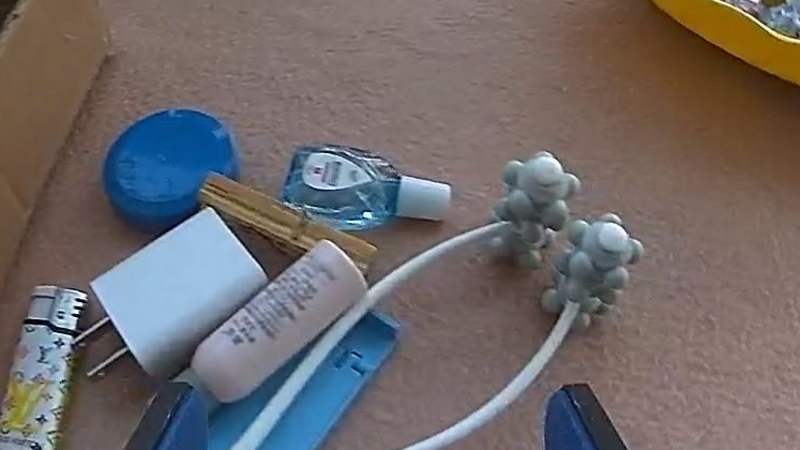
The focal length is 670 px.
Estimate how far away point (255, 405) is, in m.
0.19
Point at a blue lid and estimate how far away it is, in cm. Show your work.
Location: (159, 163)
Endpoints: (113, 206), (222, 124)
Span in pixels = sqrt((222 - 113)^2 + (206 - 124)^2) = 136 px
Actual span ≈ 4.9 cm
Depth = focal length * actual span / span in pixels = 670 * 4.9 / 136 = 24.1 cm
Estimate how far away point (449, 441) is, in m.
0.17
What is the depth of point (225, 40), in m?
0.28
